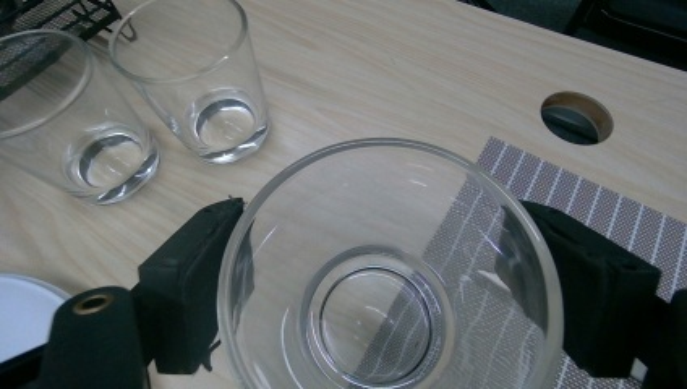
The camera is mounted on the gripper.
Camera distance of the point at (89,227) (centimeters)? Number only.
22.9
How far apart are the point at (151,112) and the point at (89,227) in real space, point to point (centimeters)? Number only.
9.7
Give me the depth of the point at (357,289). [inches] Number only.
5.4
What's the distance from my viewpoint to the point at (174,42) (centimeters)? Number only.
21.9
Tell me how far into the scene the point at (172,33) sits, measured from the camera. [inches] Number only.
8.4
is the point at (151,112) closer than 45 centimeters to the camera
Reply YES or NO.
YES.
